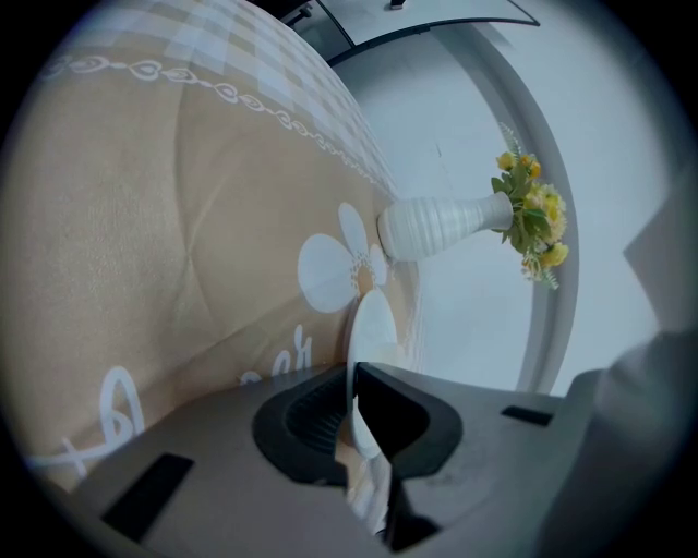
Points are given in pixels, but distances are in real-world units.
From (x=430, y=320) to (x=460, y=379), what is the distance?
1.432 feet

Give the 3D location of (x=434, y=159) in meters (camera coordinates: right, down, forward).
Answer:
(0.408, -0.571, 0.633)

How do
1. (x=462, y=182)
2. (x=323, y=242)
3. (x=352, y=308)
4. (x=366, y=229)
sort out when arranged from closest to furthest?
(x=323, y=242)
(x=352, y=308)
(x=366, y=229)
(x=462, y=182)

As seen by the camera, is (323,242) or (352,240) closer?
(323,242)

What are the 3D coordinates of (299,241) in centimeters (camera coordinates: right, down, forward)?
(-3.1, -2.4, 10.0)

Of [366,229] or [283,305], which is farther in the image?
[366,229]

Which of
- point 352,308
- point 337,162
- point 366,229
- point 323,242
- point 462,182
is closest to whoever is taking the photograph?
point 323,242

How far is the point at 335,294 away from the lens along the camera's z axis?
0.12 meters

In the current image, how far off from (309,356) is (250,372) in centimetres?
3.7

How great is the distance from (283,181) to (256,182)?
2.2 centimetres

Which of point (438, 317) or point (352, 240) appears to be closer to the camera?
point (352, 240)

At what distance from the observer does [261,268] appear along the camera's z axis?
0.07 m

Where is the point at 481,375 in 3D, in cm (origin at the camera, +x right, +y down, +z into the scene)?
(74.6, 54.6, 70.0)

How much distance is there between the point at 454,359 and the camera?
76.3 cm

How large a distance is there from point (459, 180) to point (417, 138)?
11.50 inches

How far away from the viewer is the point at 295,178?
0.343 feet

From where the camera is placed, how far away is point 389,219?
227 mm

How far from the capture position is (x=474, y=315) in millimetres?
687

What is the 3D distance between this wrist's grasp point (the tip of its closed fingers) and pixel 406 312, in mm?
267

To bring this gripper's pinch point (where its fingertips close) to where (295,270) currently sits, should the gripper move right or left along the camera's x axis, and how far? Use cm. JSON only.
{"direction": "left", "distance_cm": 4.0}

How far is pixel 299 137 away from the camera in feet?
0.38

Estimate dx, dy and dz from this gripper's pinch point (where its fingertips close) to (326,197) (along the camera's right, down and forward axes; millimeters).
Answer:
(-28, -126, 27)

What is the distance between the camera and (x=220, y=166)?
2.26 inches

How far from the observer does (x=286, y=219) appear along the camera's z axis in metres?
0.09

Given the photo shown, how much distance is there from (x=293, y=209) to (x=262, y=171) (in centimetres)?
3.1

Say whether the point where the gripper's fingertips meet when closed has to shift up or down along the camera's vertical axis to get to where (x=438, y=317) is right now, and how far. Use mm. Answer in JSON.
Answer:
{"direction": "down", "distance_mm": 144}

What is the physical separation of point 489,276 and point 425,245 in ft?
2.23
